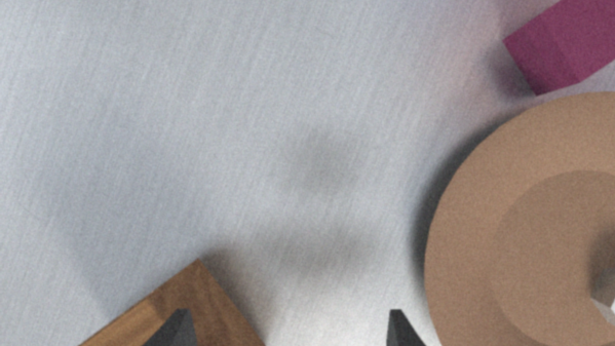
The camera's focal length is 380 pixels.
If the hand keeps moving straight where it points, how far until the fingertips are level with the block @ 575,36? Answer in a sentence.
It's 0.078m.
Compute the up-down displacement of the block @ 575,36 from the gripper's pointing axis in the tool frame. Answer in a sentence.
Moving 0.068m up aligns it.
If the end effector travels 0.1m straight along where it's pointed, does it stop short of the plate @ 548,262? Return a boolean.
False
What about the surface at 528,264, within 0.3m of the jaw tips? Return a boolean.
True
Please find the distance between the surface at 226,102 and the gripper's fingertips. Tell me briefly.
roughly 0.109m
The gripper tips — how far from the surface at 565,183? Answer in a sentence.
I'd put it at 0.143m.
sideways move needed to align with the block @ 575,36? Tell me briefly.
Should be 0.104m to the right.
